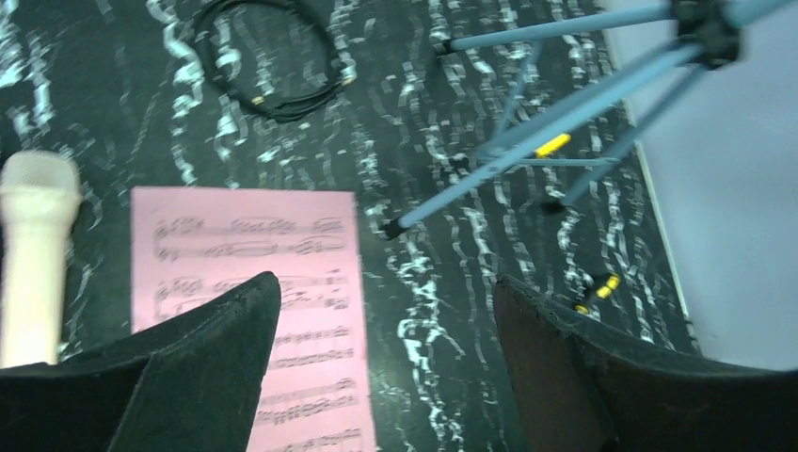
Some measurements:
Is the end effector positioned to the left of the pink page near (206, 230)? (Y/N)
N
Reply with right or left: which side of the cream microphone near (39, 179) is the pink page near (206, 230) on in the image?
Right
